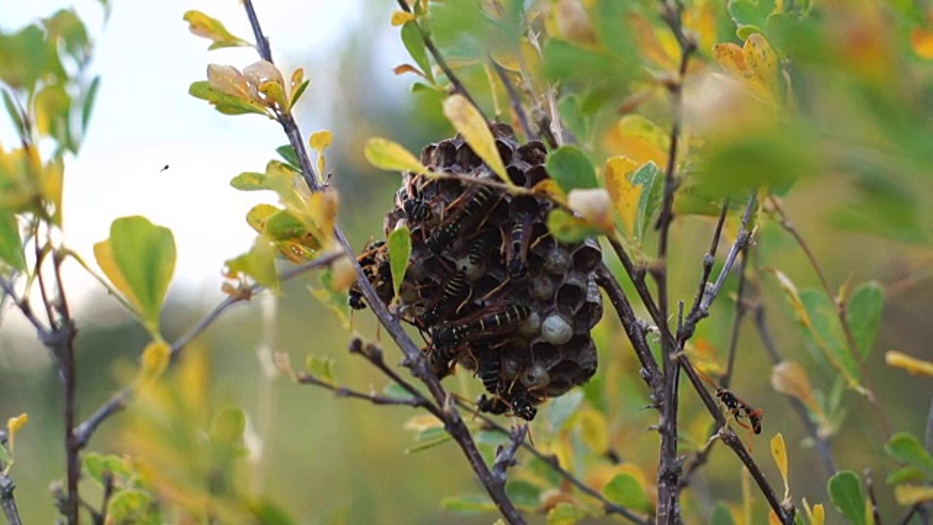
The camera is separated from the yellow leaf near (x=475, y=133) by 22.0 centimetres.
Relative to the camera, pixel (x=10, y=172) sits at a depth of 22.1 centimetres.
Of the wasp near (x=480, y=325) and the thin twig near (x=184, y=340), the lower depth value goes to the thin twig.
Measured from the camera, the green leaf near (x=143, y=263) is 22.0 centimetres away.
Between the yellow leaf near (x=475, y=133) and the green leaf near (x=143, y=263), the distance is 5.2 centimetres.
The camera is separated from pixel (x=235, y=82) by 25.1 centimetres.
